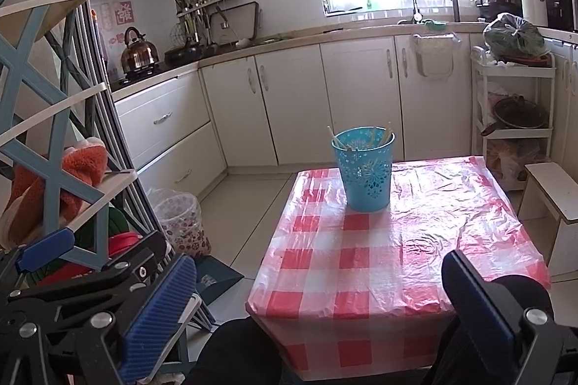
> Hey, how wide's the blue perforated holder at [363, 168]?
11.4 cm
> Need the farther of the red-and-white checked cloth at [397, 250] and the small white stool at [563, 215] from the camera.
the small white stool
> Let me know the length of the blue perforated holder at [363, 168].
20.0 cm
